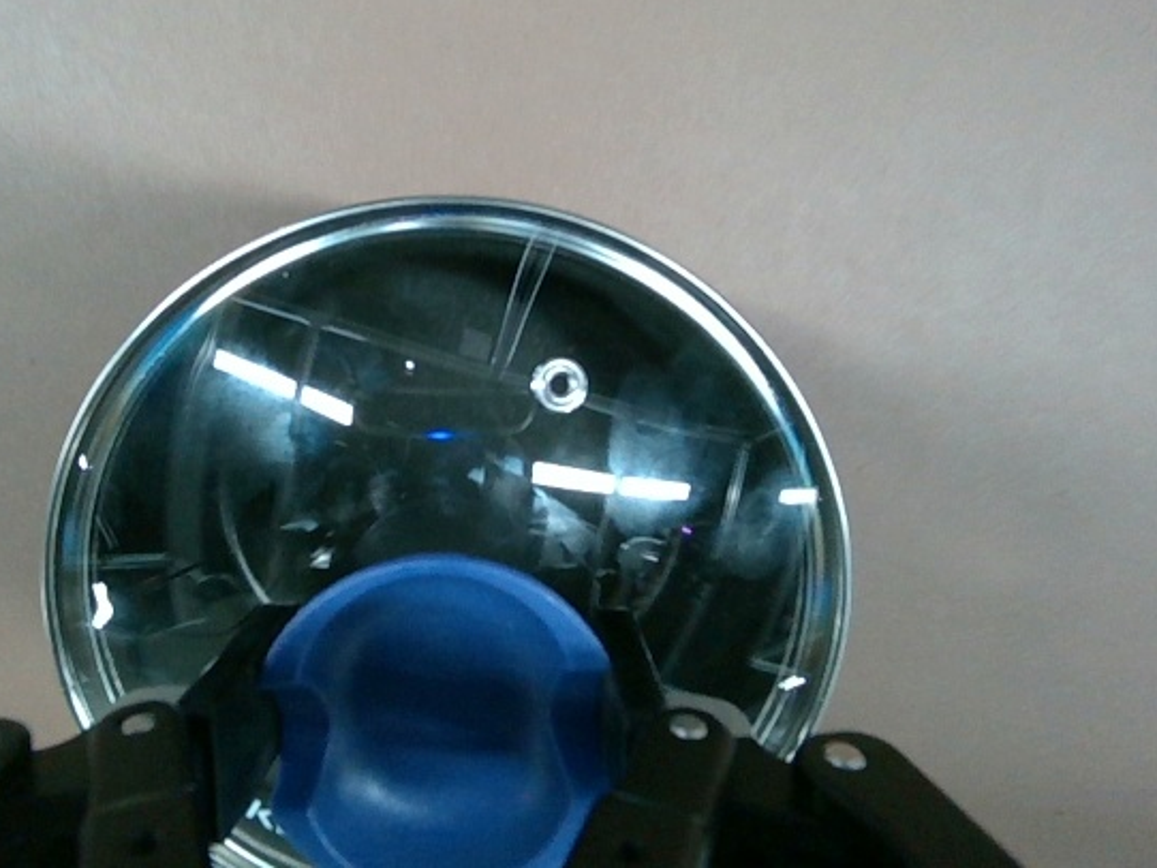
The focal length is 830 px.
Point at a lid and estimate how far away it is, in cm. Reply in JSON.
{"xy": [492, 381], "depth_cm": 19.3}
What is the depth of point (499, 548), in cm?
19.0
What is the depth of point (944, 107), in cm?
24.9
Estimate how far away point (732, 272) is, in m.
0.257
